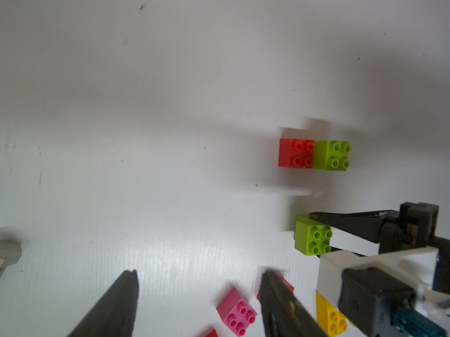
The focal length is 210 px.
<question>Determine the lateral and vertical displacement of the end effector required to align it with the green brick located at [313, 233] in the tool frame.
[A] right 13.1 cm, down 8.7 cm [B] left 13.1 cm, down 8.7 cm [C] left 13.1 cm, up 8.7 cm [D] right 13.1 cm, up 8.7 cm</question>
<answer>A</answer>
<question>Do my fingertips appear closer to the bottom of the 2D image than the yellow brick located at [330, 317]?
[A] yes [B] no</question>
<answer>B</answer>
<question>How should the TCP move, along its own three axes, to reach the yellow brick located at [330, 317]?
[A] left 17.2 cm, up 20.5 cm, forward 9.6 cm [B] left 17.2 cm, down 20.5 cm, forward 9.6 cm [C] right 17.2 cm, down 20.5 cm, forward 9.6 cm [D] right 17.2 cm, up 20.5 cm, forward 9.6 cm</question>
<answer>C</answer>
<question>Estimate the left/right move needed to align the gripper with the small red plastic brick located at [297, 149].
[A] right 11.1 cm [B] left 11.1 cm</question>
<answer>A</answer>
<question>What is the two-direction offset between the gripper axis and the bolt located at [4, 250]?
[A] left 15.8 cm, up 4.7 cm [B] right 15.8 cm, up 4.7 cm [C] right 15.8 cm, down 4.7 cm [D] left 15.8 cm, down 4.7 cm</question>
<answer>D</answer>
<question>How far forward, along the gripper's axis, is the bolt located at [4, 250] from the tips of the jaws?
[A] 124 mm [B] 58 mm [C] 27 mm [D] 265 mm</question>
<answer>B</answer>
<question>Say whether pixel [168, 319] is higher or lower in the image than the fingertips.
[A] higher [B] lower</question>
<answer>B</answer>
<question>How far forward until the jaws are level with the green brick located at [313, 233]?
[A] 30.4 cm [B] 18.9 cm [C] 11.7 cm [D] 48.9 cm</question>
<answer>C</answer>
